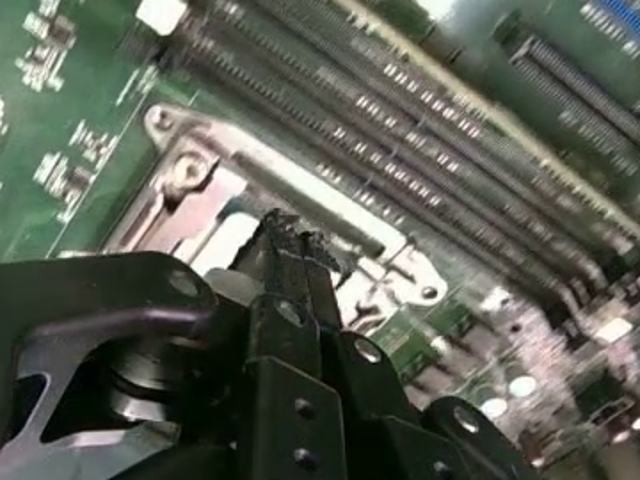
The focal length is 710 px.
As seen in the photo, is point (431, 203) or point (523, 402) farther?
point (523, 402)

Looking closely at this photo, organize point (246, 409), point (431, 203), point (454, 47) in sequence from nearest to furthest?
point (246, 409) < point (454, 47) < point (431, 203)

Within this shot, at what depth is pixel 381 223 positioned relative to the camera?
204 millimetres

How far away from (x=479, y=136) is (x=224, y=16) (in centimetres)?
7.1

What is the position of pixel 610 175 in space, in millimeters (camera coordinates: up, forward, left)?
(17, 200, -77)

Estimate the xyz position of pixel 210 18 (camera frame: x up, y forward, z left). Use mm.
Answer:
(52, 169, 26)

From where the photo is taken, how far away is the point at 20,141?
0.187m

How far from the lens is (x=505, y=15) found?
17.6cm

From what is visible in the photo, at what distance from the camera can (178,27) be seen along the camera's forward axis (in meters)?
0.161

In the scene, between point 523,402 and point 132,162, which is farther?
point 523,402

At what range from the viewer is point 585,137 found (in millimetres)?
194

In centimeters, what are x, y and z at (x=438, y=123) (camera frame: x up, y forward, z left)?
(2.9, 18.8, -2.9)

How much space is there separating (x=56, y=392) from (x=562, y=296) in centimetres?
16.4

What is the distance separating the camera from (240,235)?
196mm

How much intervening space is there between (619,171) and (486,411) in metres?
0.085

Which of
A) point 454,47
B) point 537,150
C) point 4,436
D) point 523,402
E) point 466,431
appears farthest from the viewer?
point 523,402

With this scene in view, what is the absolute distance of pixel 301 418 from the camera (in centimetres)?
8.8

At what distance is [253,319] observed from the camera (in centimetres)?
11.5

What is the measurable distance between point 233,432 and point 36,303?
0.030 metres

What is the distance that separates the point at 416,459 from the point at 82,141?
0.135m

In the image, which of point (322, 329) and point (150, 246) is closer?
point (322, 329)

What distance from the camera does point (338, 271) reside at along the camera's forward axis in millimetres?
202
